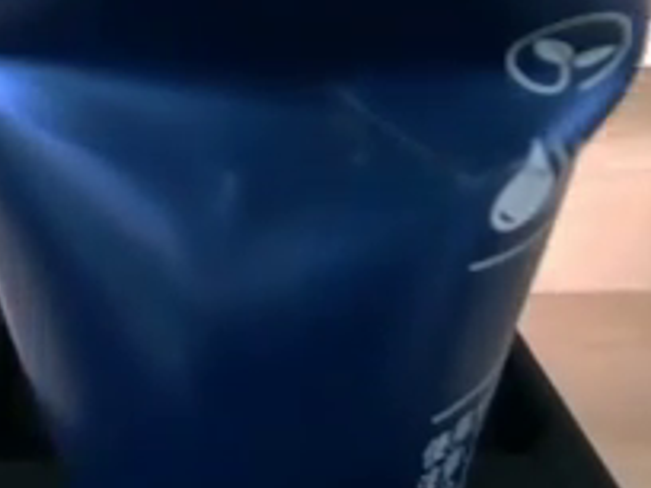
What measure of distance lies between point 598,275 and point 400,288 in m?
0.537

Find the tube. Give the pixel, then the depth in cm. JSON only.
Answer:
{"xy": [276, 151], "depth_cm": 5.1}

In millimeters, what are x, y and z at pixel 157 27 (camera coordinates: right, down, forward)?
(-8, -10, 48)

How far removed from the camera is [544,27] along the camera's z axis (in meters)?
0.052

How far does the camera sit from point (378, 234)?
5.3 centimetres

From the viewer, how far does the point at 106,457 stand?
2.43 inches

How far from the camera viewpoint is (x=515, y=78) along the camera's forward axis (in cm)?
5.2

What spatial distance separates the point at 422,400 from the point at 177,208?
0.059 feet

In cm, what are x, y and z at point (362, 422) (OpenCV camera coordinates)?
(0.2, 1.0, 5.9)

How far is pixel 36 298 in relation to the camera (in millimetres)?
57

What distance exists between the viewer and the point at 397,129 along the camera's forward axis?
0.051m

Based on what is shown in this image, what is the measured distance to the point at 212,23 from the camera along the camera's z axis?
48 mm

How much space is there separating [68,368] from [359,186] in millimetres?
21

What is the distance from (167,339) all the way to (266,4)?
1.9 cm

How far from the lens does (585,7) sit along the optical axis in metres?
0.052
